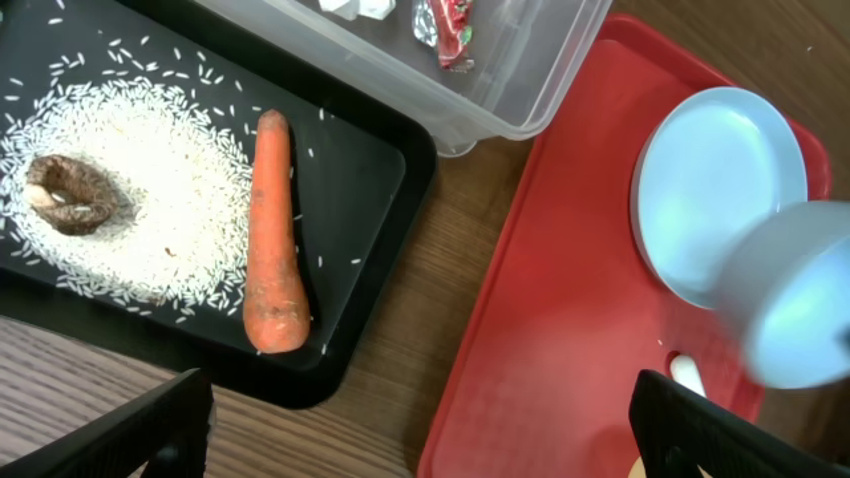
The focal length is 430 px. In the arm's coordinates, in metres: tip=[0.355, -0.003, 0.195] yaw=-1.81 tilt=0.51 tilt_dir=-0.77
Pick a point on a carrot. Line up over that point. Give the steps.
Carrot: at (275, 318)
Spot straight below the gripper: (341, 281)
Error right in the picture ~ -0.040 m
Error up in the picture ~ -0.016 m
Picture right, in the arm's axes = (cos(yaw), sin(yaw)) = (cos(-1.81), sin(-1.81)) = (-0.237, -0.972)
Picture up, in the arm's axes = (-sin(yaw), cos(yaw)) = (0.972, -0.237)
Move = error right * picture right + error up * picture up = -0.040 * (-0.237, -0.972) + (-0.016) * (0.972, -0.237) = (-0.006, 0.043) m
Target = tip + move = (0.355, -0.003) + (-0.006, 0.043) = (0.349, 0.040) m
Length of the move = sqrt((-0.006)**2 + 0.043**2) = 0.043 m
Lined up before the move (within 0.02 m)? 0.043 >= 0.02, so no
